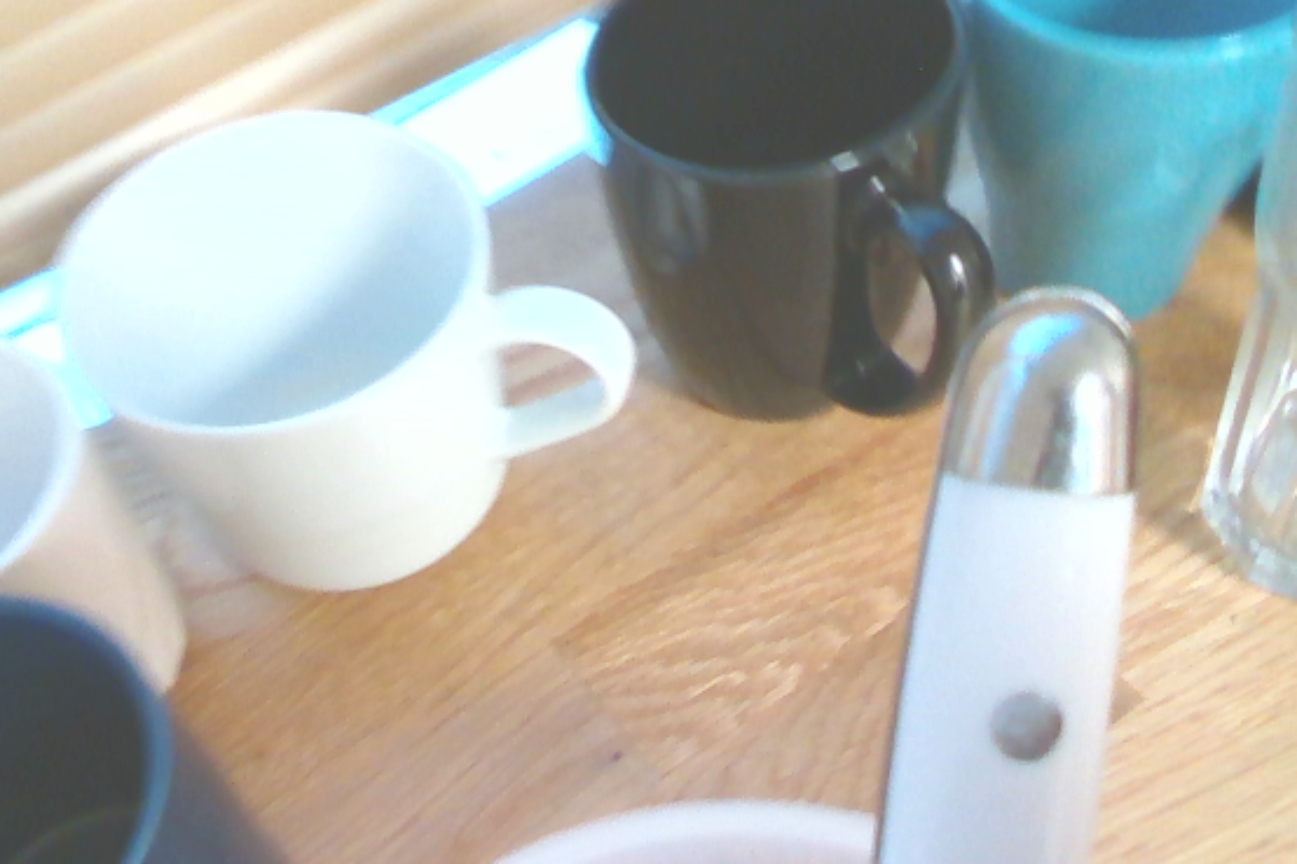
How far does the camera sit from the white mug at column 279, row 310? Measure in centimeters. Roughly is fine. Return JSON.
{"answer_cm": 38}

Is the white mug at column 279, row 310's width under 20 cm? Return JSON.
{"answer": true}

